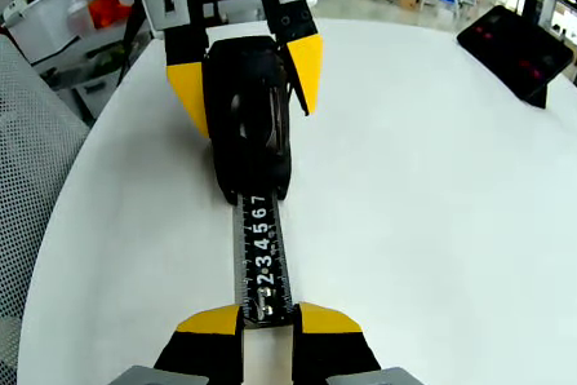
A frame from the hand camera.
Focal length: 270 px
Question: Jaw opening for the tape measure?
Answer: The true width of the tape measure is 24 millimeters.

